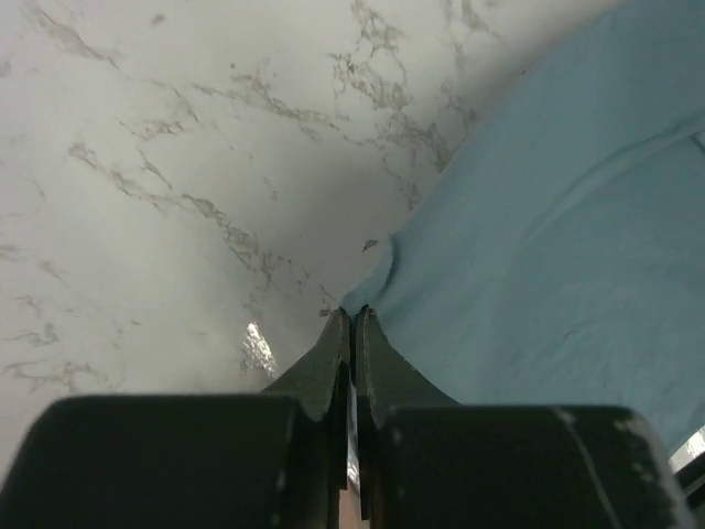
> Give me the depth of the point at 290,175. Measure in inches. Number only.
12.9
> How far is the point at 585,342 away from the point at 52,69, in inches? Number only.
17.4
> depth from camera for the point at 585,342
Measure in inches. Number only.
13.2
